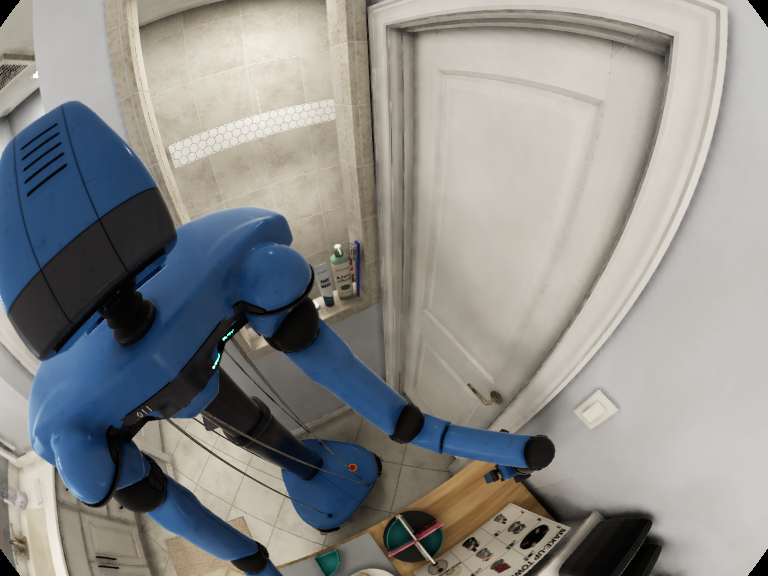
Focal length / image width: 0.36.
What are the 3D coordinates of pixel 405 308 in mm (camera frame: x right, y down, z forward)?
(99, 95, 1288)

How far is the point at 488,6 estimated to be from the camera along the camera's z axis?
284 mm

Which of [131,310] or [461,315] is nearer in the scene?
[131,310]

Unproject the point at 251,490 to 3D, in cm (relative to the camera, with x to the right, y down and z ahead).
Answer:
(-88.4, 135.0, 137.5)

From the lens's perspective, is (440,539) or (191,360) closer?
(191,360)

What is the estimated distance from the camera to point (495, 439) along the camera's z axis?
1.629 feet

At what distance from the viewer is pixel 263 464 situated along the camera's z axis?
1522 millimetres

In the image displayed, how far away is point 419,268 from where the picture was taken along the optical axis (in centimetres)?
106.9

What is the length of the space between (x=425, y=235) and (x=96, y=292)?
90.2 cm

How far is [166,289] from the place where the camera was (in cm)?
32.2

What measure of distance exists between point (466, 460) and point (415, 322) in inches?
30.25

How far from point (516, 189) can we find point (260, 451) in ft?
3.606

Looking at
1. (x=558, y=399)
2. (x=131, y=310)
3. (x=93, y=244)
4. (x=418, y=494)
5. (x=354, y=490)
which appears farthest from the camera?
(x=418, y=494)

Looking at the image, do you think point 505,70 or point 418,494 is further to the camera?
point 418,494

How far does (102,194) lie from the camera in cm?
15.5

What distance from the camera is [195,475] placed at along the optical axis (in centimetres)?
138.2

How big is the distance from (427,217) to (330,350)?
1.863 ft

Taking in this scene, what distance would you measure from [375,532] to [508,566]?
1.496ft

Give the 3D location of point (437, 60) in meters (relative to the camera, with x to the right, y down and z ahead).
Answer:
(0.135, -0.576, 0.535)

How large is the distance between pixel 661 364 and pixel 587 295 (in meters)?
0.205

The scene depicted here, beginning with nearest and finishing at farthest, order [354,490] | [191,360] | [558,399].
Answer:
[191,360] → [558,399] → [354,490]

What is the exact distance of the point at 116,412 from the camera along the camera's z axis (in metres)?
0.221

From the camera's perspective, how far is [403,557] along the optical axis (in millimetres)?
612
